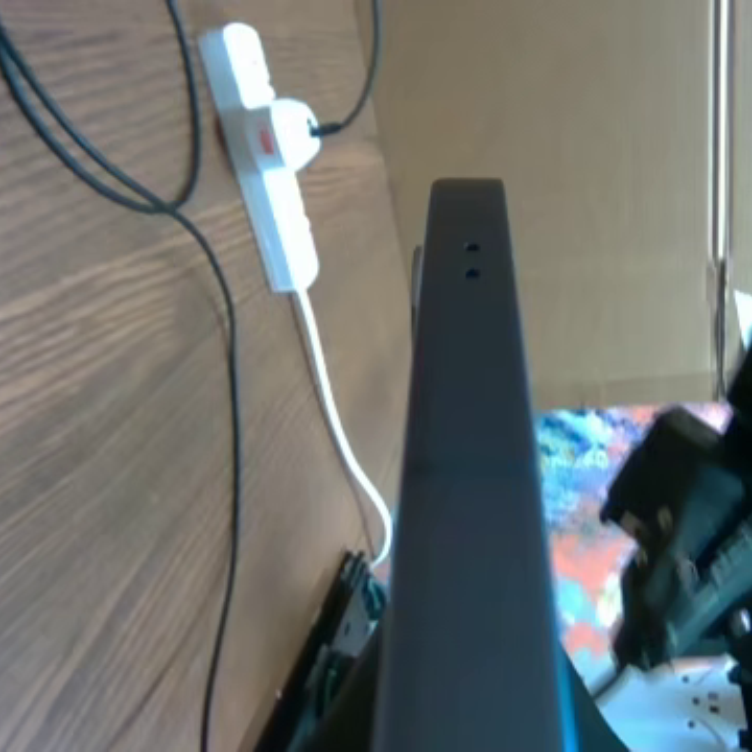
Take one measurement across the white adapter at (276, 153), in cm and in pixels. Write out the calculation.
True size ≈ 6.8 cm
Endpoints: (235, 166), (319, 141)
Size in pixels = √((319 - 235)² + (166 - 141)²) = 88 px
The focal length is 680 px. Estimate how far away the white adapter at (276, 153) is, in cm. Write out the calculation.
Depth = focal length × true size / size in pixels = 680 × 6.8 / 88 = 52.5 cm
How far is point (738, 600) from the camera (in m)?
0.24
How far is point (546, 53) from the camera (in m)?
0.85
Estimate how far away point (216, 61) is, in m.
0.50
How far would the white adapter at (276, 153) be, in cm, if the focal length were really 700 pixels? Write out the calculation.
Depth = focal length × true size / size in pixels = 700 × 6.8 / 88 = 54.1 cm
